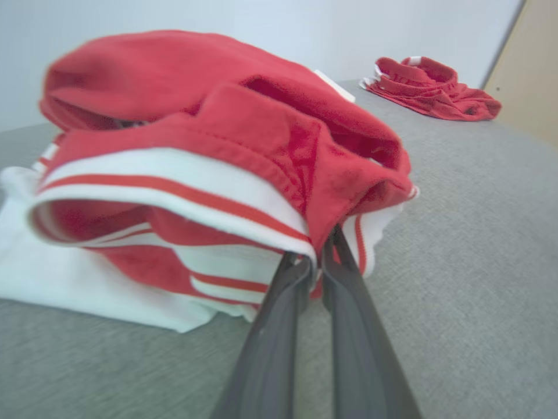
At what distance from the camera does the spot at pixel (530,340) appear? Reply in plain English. 14.1 cm or so.
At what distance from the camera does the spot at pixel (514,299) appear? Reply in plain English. 16.0 cm or so.
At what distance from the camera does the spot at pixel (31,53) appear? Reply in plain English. 37.1 cm or so.
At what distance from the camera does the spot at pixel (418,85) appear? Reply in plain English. 38.2 cm or so.
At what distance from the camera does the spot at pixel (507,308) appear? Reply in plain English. 15.5 cm or so.
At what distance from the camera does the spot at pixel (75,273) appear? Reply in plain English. 13.7 cm or so.
